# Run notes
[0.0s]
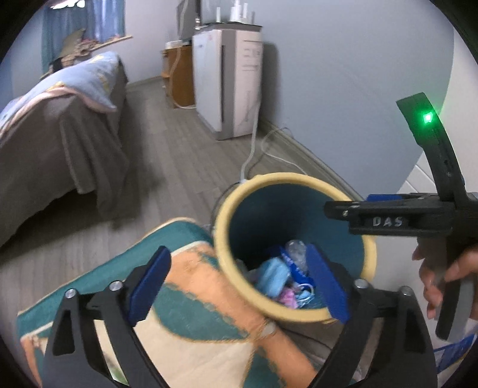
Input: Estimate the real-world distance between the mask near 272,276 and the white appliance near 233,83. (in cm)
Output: 77.2 centimeters
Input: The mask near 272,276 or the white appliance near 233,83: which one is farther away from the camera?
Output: the white appliance
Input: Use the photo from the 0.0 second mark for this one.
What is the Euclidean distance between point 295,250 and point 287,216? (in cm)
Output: 9.3 centimeters
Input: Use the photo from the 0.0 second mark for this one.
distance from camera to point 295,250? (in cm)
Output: 41.0 centimeters
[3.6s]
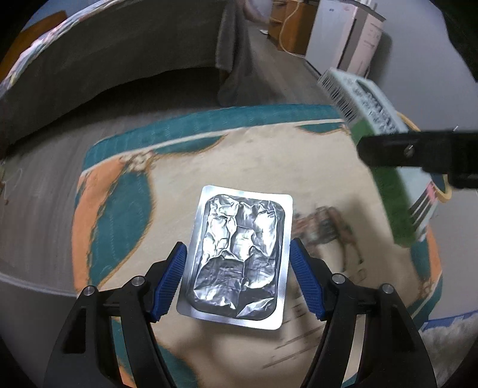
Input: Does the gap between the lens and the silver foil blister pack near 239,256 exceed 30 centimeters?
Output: no
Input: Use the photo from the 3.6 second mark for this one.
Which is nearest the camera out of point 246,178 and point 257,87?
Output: point 246,178
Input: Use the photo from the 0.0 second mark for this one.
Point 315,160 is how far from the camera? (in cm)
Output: 71.9 centimeters
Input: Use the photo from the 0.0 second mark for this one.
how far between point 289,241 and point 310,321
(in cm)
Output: 26.4 centimeters
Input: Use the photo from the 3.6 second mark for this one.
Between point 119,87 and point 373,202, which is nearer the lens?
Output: point 373,202
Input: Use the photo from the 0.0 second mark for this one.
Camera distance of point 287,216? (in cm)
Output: 38.2 centimeters
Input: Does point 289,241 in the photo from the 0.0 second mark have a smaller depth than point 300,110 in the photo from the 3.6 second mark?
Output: no
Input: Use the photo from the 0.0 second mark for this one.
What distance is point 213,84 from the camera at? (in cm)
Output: 71.3 centimeters
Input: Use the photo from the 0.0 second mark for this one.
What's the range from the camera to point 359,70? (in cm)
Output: 37.6 centimeters
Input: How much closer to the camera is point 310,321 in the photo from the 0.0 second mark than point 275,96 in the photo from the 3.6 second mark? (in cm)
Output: 51.6 centimeters
